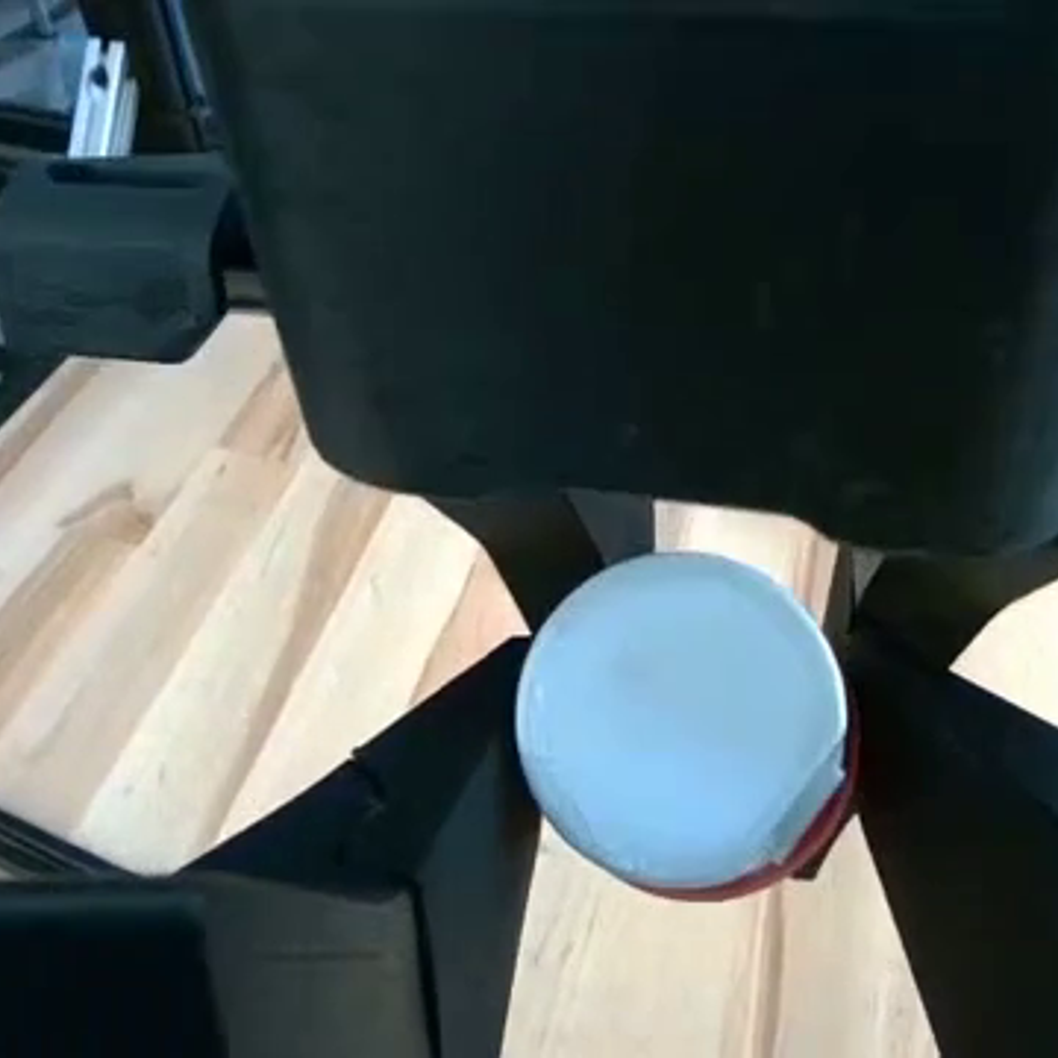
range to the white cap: 8.1 cm
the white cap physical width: 2.8 cm
